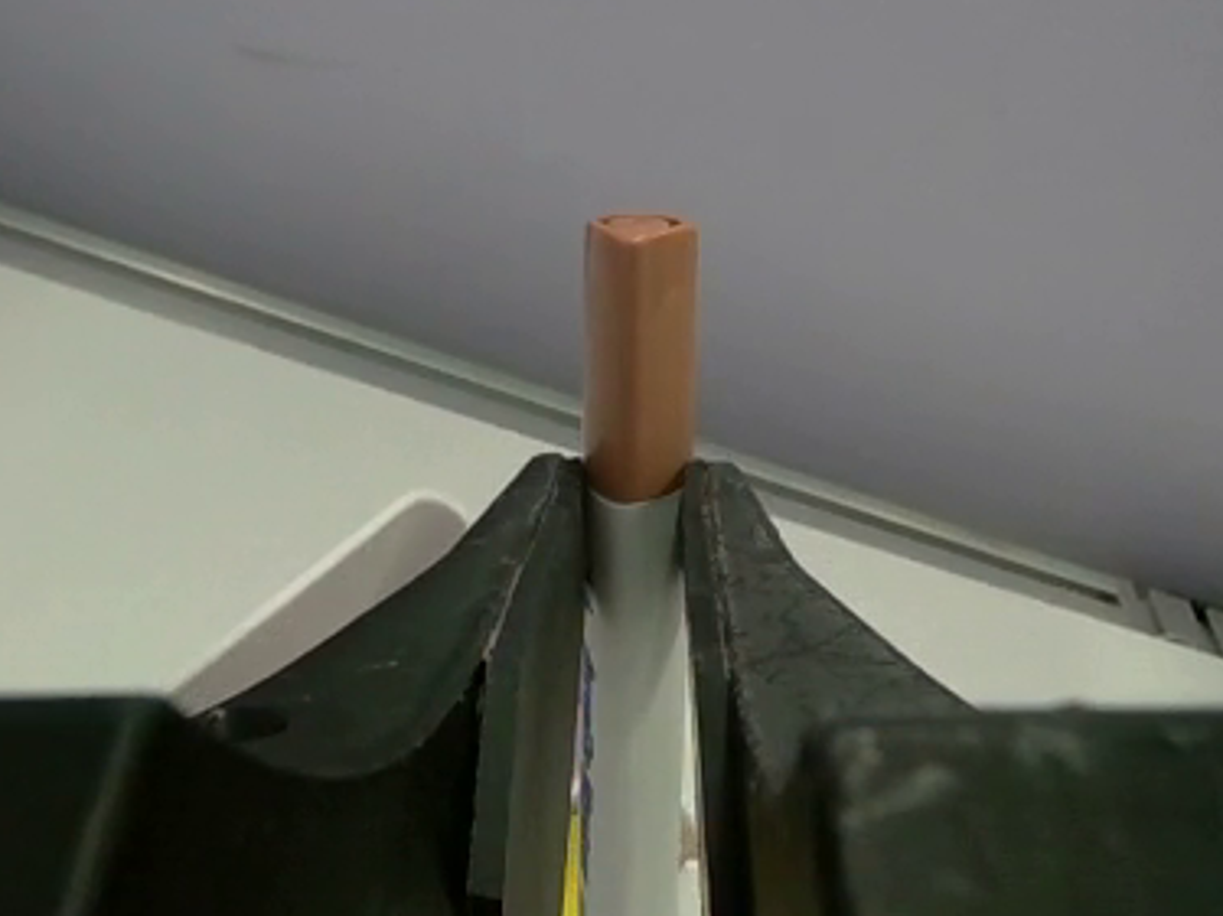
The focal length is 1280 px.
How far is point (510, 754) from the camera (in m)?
0.08
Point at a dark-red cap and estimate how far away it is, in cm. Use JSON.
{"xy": [640, 343], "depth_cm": 12.6}
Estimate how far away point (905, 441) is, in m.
0.52
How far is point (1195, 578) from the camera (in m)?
0.56
